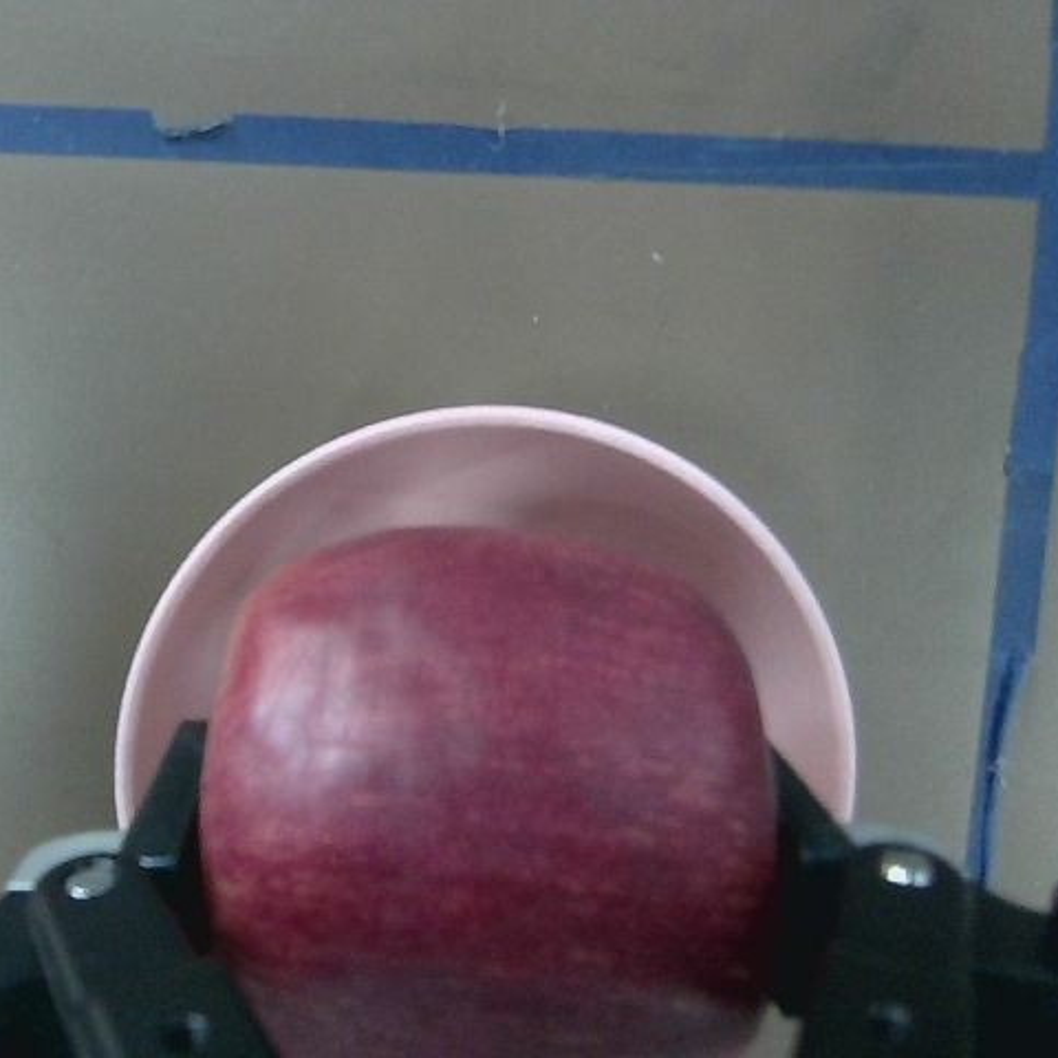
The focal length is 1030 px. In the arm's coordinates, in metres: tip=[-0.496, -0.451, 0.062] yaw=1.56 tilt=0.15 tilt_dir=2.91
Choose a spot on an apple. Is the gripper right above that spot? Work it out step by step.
Apple: pixel (483, 761)
Spot straight below the gripper: (460, 776)
Offset right in the image ≈ -0.001 m
Offset up in the image ≈ 0.015 m
Image right, in the arm's axes = (cos(yaw), sin(yaw)) = (cos(1.56), sin(1.56)) = (0.011, 1.000)
Image up, in the arm's axes = (-sin(yaw), cos(yaw)) = (-1.000, 0.011)
Move = offset right * image right + offset up * image up = -0.001 * (0.011, 1.000) + 0.015 * (-1.000, 0.011) = (-0.015, -0.001) m
Target = tip + move = (-0.496, -0.451) + (-0.015, -0.001) = (-0.511, -0.452) m
Distance to move = sqrt((-0.015)^2 + (-0.001)^2) = 0.015 m
Lined up (within 0.02 m)? 0.015 < 0.02, so yes
